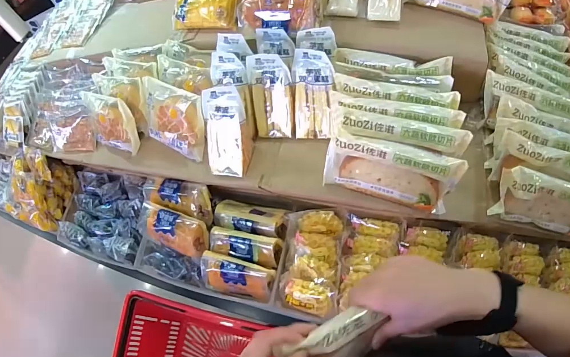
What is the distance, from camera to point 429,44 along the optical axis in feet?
1.618

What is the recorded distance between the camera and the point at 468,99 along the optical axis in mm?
519

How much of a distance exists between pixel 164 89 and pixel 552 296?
24.79 inches

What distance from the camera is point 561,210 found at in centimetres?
39.1

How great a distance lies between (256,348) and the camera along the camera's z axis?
296 millimetres

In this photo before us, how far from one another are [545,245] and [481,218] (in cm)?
21.1

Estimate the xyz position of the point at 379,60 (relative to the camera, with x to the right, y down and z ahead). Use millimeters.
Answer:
(148, -189, 519)

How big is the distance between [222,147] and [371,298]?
34.2 centimetres

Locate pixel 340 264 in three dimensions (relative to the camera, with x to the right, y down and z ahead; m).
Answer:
(0.094, 0.144, 0.572)

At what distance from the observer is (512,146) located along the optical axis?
16.18 inches

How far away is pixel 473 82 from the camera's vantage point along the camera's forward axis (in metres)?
0.496

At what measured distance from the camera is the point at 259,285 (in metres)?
0.613

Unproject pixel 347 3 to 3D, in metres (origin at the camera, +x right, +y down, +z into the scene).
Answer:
(0.103, -0.300, 0.537)

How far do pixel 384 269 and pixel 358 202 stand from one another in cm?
22.2

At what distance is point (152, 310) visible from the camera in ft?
2.846

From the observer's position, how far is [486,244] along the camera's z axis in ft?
1.769
